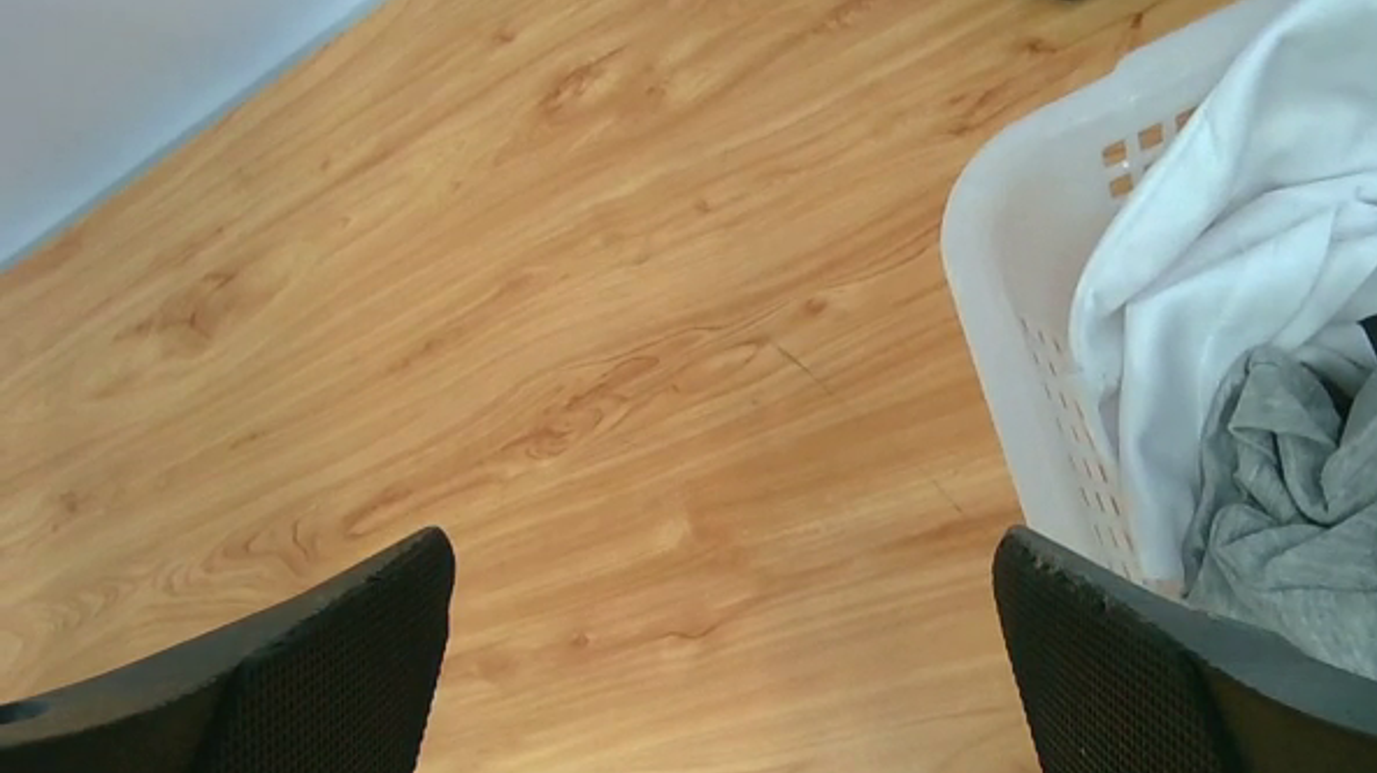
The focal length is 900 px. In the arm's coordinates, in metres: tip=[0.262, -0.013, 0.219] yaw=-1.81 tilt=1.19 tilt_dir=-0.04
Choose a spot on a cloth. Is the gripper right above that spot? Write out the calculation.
Cloth: at (1338, 140)
Spot straight below the gripper: (988, 630)
Offset right in the picture ≈ 0.119 m
Offset up in the picture ≈ 0.119 m
Picture right, in the arm's axes = (cos(yaw), sin(yaw)) = (cos(-1.81), sin(-1.81)) = (-0.237, -0.972)
Picture up, in the arm's axes = (-sin(yaw), cos(yaw)) = (0.972, -0.237)
Move = offset right * picture right + offset up * picture up = 0.119 * (-0.237, -0.972) + 0.119 * (0.972, -0.237) = (0.087, -0.144) m
Goal = tip + move = (0.262, -0.013) + (0.087, -0.144) = (0.349, -0.157) m
Distance to move = sqrt(0.087^2 + (-0.144)^2) = 0.168 m
Lined up (within 0.02 m)? 0.168 >= 0.02, so no
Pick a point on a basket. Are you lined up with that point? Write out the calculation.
Basket: at (1046, 186)
Spot straight below the gripper: (988, 630)
Offset right in the picture ≈ 0.046 m
Offset up in the picture ≈ 0.116 m
Picture right, in the arm's axes = (cos(yaw), sin(yaw)) = (cos(-1.81), sin(-1.81)) = (-0.237, -0.972)
Picture up, in the arm's axes = (-sin(yaw), cos(yaw)) = (0.972, -0.237)
Move = offset right * picture right + offset up * picture up = 0.046 * (-0.237, -0.972) + 0.116 * (0.972, -0.237) = (0.102, -0.072) m
Goal = tip + move = (0.262, -0.013) + (0.102, -0.072) = (0.364, -0.085) m
Distance to move = sqrt(0.102^2 + (-0.072)^2) = 0.125 m
Lined up (within 0.02 m)? 0.125 >= 0.02, so no
